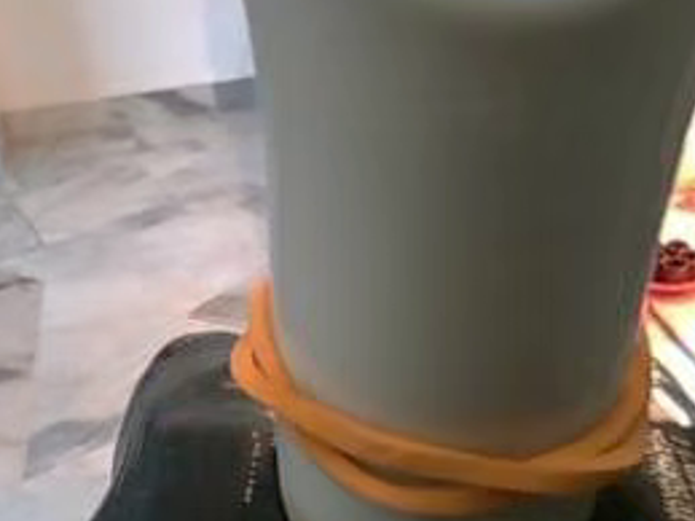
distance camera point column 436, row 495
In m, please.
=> Approximately 0.062m.
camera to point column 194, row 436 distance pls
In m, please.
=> The camera is 0.074m from point column 194, row 436.
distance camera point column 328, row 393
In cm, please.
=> Roughly 6.2cm.
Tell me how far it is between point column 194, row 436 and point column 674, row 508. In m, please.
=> My estimate is 0.032m.
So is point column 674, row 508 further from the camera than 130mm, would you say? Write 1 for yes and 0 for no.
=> 0
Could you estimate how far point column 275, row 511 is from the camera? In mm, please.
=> Depth: 69mm.
